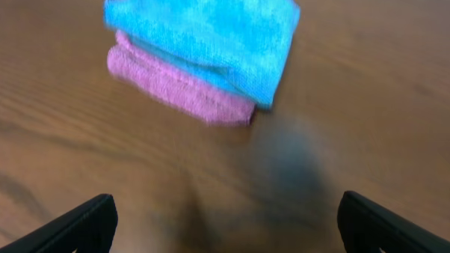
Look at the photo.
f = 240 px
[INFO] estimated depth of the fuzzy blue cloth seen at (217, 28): 217 millimetres
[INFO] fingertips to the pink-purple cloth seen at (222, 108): 127 millimetres
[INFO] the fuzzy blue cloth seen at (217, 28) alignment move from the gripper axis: left: 5 millimetres and up: 50 millimetres
